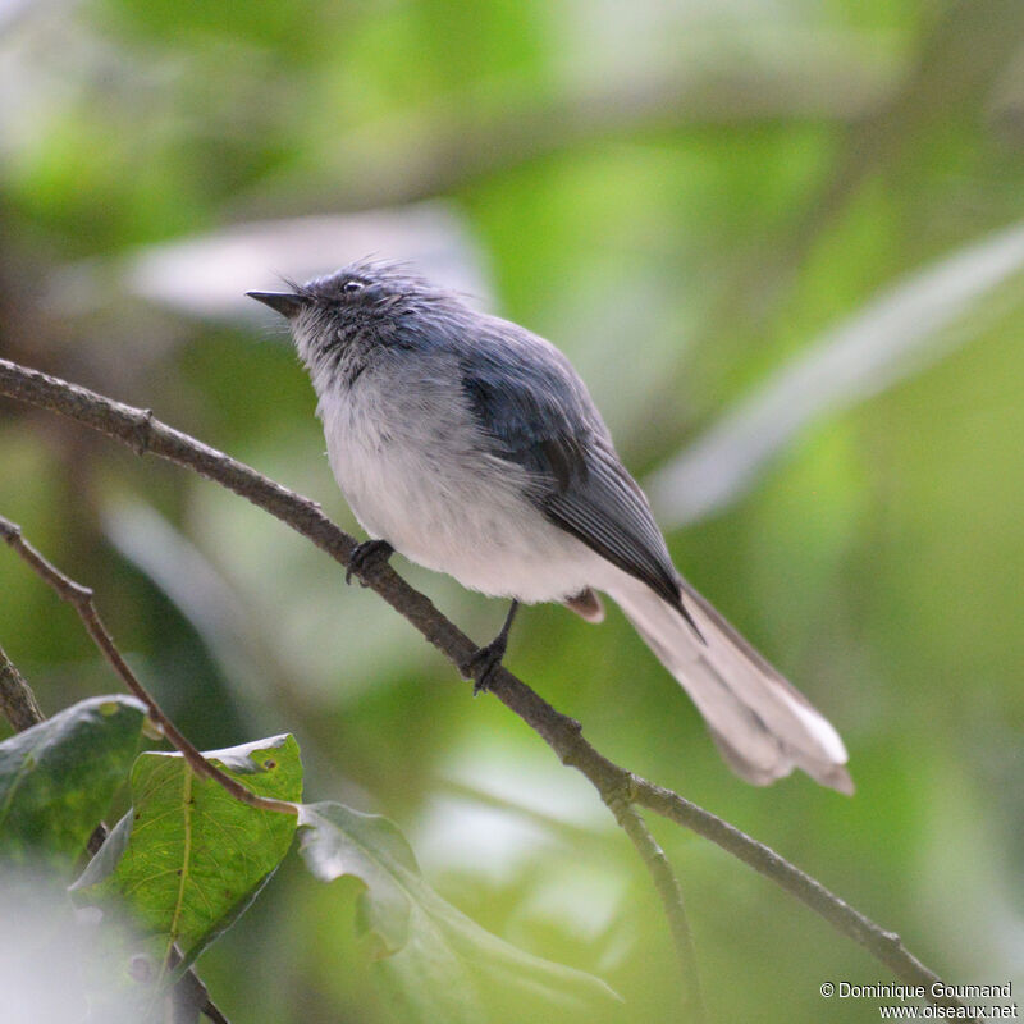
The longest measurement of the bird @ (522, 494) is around 14.4 centimetres.
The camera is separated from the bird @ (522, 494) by 32.2 centimetres.
